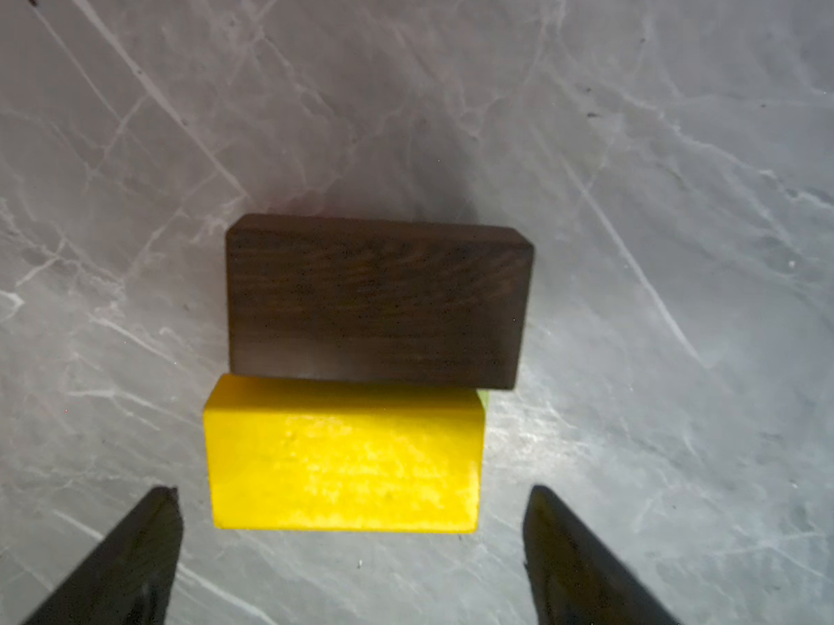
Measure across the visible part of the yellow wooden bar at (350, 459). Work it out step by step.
Real span: about 6.0 cm
Opposite edges: (206, 450), (482, 468)
Apparent span = sqrt((482 - 206)^2 + (468 - 450)^2) = 277 px
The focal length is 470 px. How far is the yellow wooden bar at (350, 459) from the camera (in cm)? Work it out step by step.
Distance from the camera = focal length * real span / apparent span = 470 * 6.0 / 277 = 10.2 cm
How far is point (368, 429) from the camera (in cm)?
9.9
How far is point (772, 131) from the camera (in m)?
0.11
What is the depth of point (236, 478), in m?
0.10
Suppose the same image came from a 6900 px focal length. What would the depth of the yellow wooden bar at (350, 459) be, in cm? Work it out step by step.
Distance from the camera = focal length * real span / apparent span = 6900 * 6.0 / 277 = 149.5 cm
